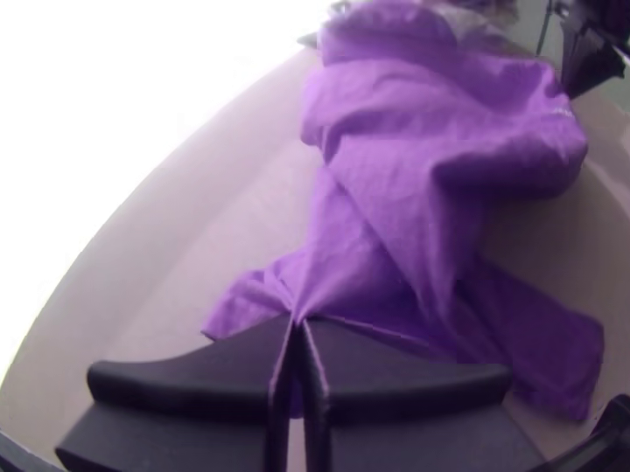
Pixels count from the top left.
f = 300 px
Ranking the surface at (143, 60) and the surface at (73, 120) by distance from the camera, which comes out farther? -> surface at (143, 60)
What depth would a depth sensor at the camera report for the surface at (290, 219) in cm? -> 25.5
Looking at this photo, what's the depth of the surface at (153, 197) in cm? -> 29.0
Nearer to camera: the surface at (38, 197), or the surface at (230, 266)? -> surface at (230, 266)
Distance between the surface at (143, 60) and the surface at (290, 219) please
(Unit: cm) -> 34.3
